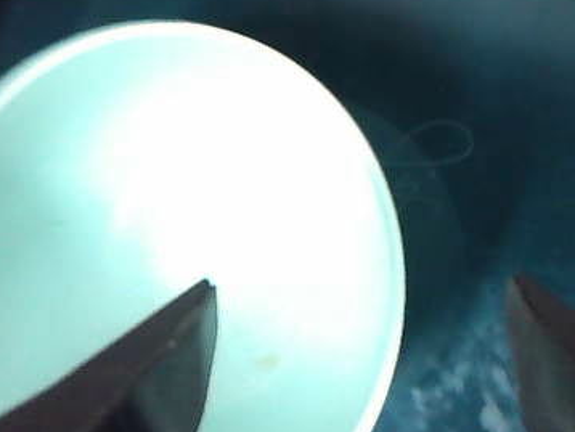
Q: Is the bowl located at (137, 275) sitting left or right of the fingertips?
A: left
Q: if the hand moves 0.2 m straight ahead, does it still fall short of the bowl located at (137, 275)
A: no
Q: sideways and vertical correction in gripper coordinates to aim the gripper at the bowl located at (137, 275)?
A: 0.066 m left; 0.047 m down
